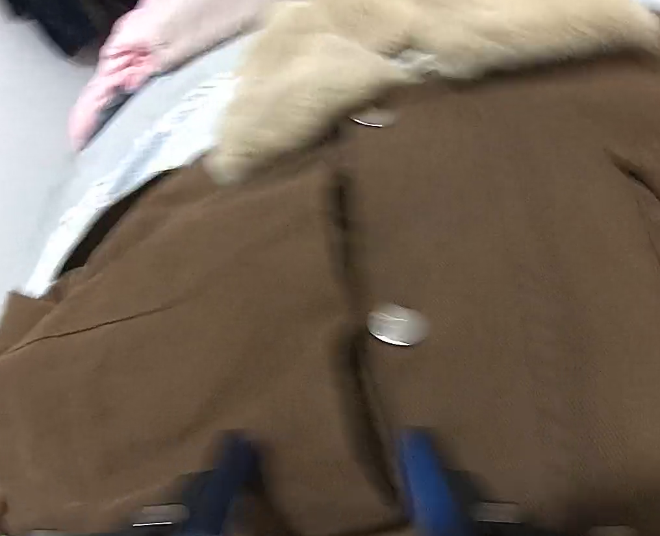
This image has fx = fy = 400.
700 millimetres — is point (183, 71) closer than that to the camera? Answer in JSON. Answer: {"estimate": true}
What distance is the fur collar located at (425, 41) from the camera at, in mm? No need to be exact. Answer in JSON. Answer: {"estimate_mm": 181}
Of the two, the coat located at (490, 301) and point (24, 182), which is closest to the camera? Answer in JSON. Answer: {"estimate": "coat located at (490, 301)"}
depth check: point (161, 60) vs point (545, 522), which is farther
Answer in JSON. Answer: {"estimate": "point (161, 60)"}
